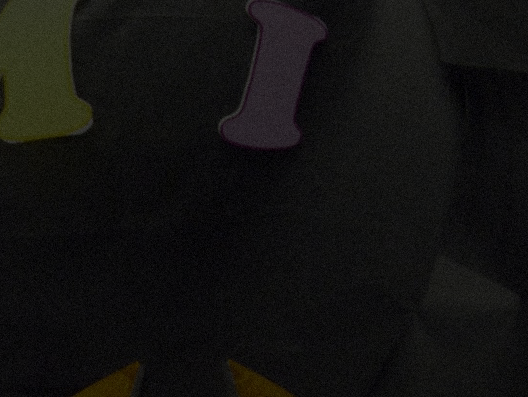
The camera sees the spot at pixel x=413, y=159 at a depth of 0.456 meters.
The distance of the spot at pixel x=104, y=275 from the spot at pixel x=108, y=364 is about 0.228 meters.
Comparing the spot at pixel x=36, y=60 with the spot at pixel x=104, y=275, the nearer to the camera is the spot at pixel x=36, y=60.
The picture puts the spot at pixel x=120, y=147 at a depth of 0.332 meters.
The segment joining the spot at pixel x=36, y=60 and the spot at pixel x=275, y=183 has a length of 0.348 meters.
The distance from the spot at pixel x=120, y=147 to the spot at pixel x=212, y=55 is 0.167 meters.
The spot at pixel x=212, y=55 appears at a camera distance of 0.326 meters.
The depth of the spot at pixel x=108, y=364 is 0.427 meters.
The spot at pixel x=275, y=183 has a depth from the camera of 0.408 meters.
